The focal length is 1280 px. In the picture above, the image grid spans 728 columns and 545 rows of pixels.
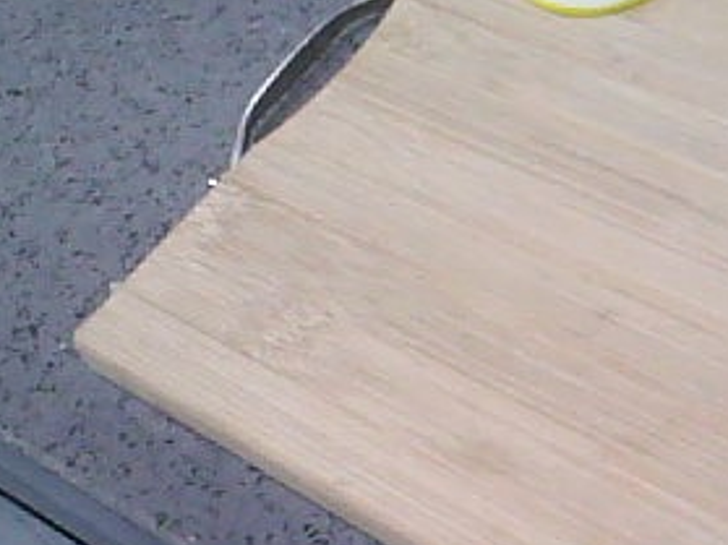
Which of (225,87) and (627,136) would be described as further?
(225,87)

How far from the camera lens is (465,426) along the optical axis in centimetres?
32.0

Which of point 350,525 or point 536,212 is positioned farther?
point 536,212

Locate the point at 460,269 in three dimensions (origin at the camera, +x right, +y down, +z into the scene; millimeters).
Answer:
(26, -1, 349)

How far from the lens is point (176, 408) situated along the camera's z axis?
1.138 feet

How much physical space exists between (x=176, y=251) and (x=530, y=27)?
5.09 inches

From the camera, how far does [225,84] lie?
43.2cm

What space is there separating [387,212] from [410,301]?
0.032 m

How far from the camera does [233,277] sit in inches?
14.27

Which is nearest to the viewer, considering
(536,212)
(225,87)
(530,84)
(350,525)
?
(350,525)

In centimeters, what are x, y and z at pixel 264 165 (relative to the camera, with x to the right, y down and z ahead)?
(-2.9, -3.2, 38.5)

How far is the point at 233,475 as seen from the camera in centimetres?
34.2

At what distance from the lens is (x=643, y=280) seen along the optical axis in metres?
0.334

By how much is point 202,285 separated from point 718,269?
0.142 metres

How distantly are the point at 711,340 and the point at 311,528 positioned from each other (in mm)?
112

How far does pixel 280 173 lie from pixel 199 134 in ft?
0.164

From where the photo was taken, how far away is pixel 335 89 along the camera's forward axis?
1.307ft

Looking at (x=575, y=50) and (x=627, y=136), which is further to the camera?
(x=575, y=50)

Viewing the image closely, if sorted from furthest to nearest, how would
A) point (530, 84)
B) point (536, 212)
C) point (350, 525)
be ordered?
point (530, 84) > point (536, 212) > point (350, 525)

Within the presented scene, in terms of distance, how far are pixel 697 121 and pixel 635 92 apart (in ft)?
0.070

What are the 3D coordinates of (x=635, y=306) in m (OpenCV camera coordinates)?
(0.071, 0.009, 0.331)

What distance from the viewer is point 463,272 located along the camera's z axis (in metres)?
0.348

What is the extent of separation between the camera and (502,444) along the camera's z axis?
0.314m
